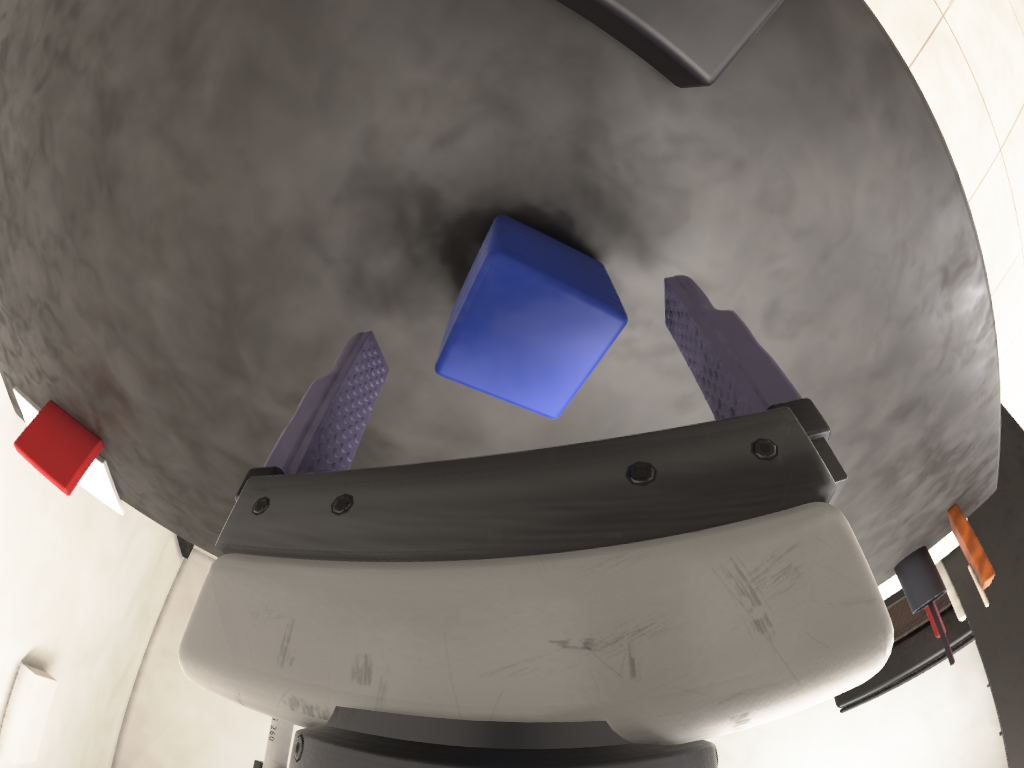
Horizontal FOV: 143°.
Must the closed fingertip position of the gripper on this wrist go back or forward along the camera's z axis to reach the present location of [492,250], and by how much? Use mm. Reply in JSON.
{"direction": "back", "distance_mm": 35}

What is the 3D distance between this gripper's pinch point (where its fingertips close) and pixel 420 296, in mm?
52

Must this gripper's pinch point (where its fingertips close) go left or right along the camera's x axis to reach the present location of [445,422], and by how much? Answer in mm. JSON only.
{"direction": "left", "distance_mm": 38}

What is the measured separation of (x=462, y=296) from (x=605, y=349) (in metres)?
0.053

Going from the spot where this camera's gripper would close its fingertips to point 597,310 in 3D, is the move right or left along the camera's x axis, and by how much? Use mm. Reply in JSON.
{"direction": "right", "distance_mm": 25}

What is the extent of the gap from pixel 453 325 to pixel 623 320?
55mm

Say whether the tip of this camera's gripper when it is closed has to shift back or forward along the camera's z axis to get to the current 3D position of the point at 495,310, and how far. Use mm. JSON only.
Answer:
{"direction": "back", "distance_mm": 26}

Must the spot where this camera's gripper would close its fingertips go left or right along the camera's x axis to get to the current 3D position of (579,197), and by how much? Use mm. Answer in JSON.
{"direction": "right", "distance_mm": 25}

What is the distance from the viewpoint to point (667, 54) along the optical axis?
0.092 metres

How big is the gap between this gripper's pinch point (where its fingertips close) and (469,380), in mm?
28

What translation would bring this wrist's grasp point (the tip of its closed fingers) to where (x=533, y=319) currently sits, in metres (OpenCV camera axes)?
(0.005, 0.002, -0.024)

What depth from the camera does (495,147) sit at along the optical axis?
137mm

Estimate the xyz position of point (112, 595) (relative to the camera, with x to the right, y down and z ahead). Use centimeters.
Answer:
(-171.3, 90.7, 98.9)

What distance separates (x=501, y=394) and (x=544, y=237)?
63mm

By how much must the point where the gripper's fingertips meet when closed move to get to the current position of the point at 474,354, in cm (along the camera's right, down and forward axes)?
(-1.4, 1.2, -1.6)

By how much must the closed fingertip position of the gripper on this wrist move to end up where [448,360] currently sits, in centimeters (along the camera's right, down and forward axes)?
(-2.3, 1.4, -1.4)

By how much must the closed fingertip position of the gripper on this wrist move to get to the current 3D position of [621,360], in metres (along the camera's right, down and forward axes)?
(0.051, 0.011, 0.044)

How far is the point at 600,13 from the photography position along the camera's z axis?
0.090 meters

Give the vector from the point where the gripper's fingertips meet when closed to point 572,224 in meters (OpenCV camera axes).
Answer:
(0.022, -0.042, 0.004)

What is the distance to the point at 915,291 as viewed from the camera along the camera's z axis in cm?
15.6
